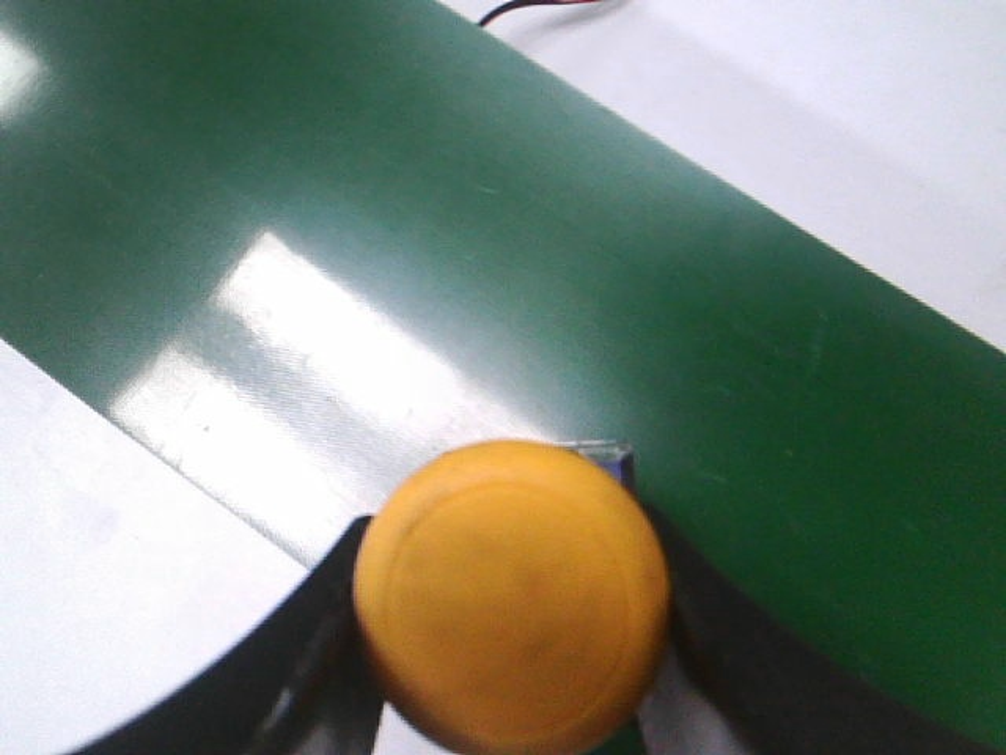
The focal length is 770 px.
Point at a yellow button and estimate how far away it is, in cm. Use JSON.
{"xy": [511, 590], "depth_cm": 9.3}
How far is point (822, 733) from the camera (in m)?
0.061
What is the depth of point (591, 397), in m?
0.203
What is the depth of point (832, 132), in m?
0.283
